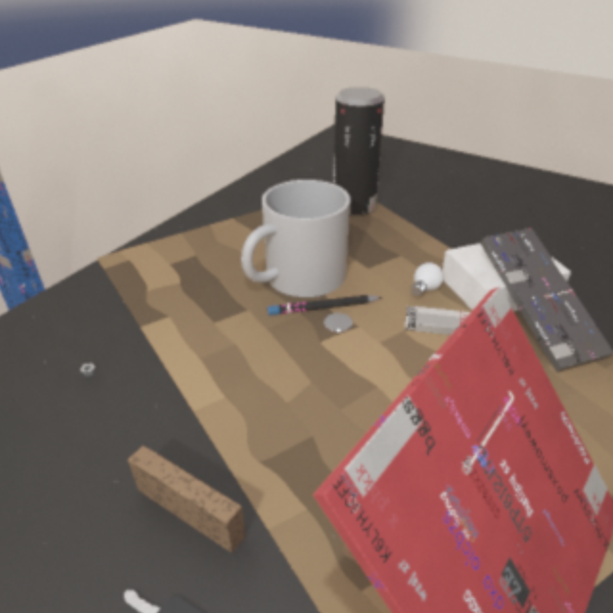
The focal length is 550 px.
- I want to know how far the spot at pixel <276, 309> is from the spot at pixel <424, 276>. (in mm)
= 143
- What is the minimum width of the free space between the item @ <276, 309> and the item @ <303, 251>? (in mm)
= 15
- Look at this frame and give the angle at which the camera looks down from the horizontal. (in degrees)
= 37
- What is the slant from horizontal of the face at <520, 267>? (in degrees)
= 21
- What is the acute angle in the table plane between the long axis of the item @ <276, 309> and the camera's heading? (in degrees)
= 80
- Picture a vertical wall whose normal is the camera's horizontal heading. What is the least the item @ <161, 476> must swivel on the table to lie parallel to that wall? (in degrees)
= 34
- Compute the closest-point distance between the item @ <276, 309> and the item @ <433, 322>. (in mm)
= 28
